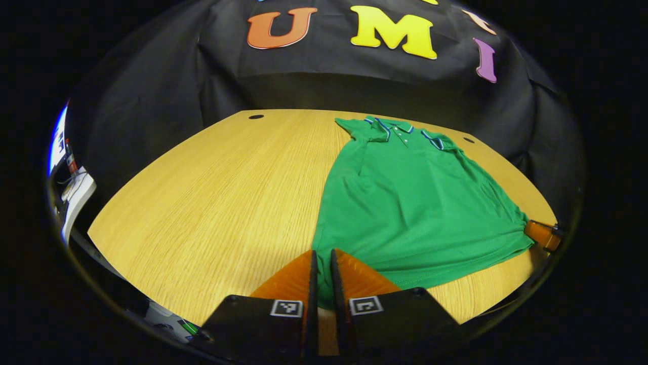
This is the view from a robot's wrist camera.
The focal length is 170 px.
the spot at pixel (428, 146) camera depth (centimeters): 32
camera-to-spot at pixel (333, 172) distance (centimeters): 23
excess range of the spot at pixel (364, 69) relative to the spot at pixel (389, 209) (centimeters): 28
the spot at pixel (328, 134) distance to camera (centimeters): 35
camera range to the spot at pixel (363, 202) (centimeters): 18
the spot at pixel (225, 100) distance to camera (centimeters): 55
the spot at pixel (389, 209) → the spot at pixel (363, 202) length (centimeters): 3
